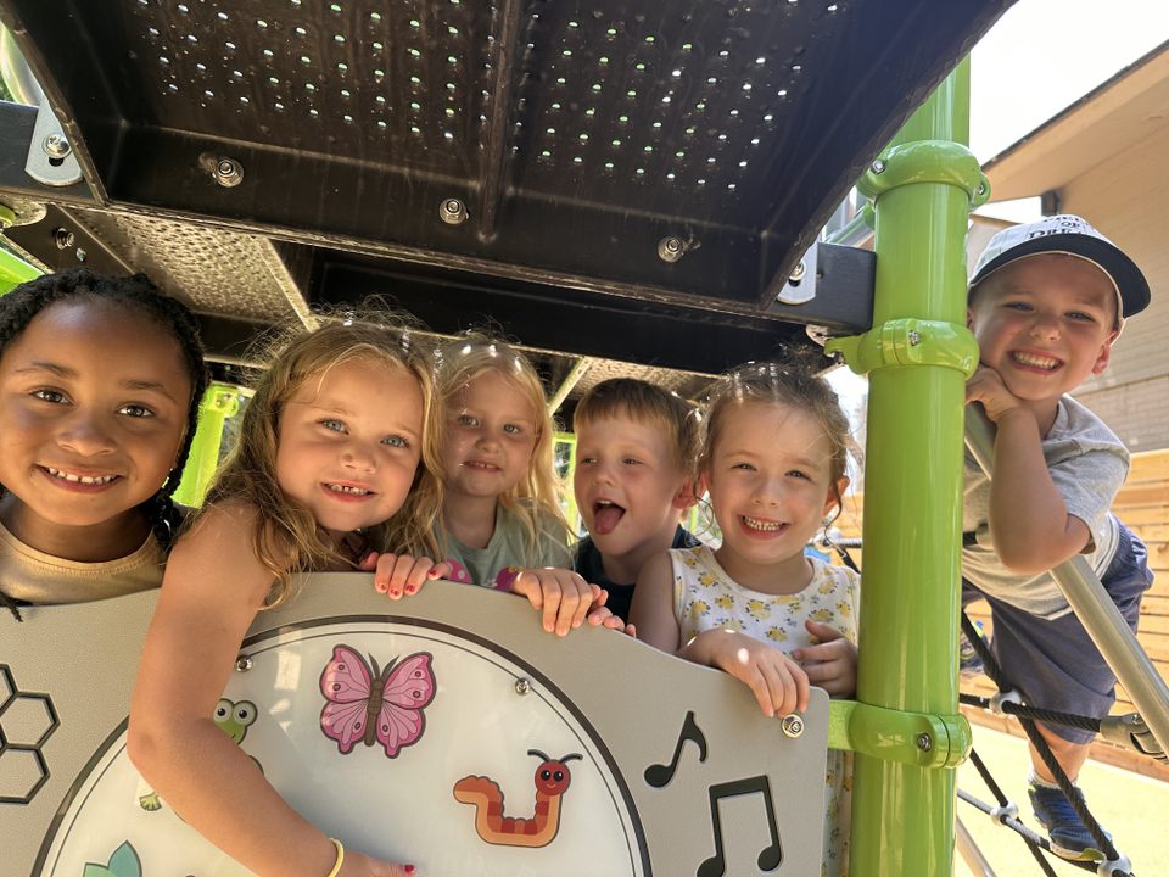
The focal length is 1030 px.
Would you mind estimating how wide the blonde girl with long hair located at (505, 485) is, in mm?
Probably around 247 mm.

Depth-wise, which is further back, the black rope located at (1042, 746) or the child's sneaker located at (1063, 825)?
The child's sneaker, by depth.

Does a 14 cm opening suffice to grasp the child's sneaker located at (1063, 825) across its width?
yep

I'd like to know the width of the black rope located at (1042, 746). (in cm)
Probably around 1.6 cm.

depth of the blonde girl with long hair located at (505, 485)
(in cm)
129.3 cm or so.

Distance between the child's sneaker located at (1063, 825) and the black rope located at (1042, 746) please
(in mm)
371 mm

